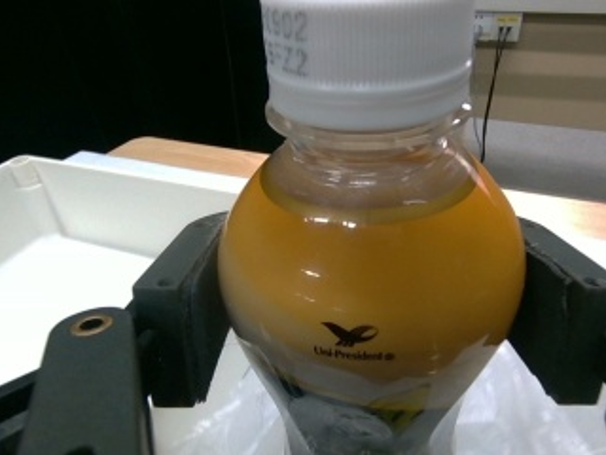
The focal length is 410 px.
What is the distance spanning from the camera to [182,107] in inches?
59.62

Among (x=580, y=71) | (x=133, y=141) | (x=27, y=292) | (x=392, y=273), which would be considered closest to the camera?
(x=392, y=273)

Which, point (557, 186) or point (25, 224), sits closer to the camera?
point (25, 224)

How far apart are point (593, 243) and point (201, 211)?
33.7 centimetres

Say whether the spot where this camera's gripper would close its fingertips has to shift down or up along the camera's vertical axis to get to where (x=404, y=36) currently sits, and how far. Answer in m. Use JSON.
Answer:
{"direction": "up", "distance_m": 0.032}

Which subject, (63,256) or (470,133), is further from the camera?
(470,133)

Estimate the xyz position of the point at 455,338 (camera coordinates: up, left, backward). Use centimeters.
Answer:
(-1.8, -2.5, -6.5)

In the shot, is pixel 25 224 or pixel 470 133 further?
pixel 470 133

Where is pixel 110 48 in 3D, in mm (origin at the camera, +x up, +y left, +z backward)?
(558, 595, -1329)

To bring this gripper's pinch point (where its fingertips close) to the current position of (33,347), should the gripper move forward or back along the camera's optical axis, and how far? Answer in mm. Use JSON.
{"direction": "forward", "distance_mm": 212}

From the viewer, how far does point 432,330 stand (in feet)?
0.21

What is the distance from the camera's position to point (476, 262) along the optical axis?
6.7 centimetres

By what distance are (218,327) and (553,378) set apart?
0.221 feet

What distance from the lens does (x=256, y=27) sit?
1.38 m

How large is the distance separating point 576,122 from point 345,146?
153.6 cm

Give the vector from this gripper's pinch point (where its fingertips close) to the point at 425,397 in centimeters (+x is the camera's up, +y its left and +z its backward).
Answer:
(-2.5, -0.4, 3.7)

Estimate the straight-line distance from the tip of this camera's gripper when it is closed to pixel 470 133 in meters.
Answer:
1.61

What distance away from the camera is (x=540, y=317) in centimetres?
7.8

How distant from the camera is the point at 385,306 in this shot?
63 mm

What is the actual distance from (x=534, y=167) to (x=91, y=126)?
1.77 metres

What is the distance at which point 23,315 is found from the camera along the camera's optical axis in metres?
0.35

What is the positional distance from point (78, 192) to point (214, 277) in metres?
0.36

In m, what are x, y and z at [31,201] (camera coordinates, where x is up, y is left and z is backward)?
(0.024, 0.257, -0.412)

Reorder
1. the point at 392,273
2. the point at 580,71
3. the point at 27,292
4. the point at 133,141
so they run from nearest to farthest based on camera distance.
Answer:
the point at 392,273
the point at 27,292
the point at 133,141
the point at 580,71

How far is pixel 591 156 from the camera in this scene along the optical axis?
1.78m

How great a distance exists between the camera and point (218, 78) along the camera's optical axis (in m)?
1.46

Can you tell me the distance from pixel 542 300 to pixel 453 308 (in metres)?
0.03
